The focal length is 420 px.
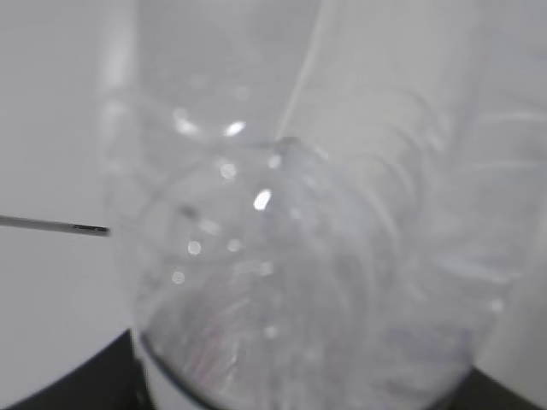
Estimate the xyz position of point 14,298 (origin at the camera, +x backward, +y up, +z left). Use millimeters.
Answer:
(-349, -88, 213)

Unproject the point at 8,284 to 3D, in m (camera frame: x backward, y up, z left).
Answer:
(-0.348, -0.077, 0.217)

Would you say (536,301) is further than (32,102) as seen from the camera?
No

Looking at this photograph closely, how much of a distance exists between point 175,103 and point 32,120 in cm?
12.1

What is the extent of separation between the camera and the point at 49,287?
0.35 meters

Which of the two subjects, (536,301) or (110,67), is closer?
(536,301)

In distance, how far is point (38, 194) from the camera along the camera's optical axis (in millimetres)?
346

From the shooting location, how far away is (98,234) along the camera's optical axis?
359 millimetres

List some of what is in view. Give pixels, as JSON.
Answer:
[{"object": "bottle", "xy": [291, 257]}]

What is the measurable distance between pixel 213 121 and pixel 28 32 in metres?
0.17

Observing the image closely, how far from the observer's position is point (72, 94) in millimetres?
344

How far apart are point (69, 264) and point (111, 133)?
4.60 inches

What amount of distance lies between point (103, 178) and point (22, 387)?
189 mm

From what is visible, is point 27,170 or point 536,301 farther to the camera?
point 27,170

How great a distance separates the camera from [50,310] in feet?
1.16

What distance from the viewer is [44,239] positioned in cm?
35.1

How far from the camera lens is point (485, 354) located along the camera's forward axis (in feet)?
0.77

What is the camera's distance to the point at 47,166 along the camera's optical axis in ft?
1.13
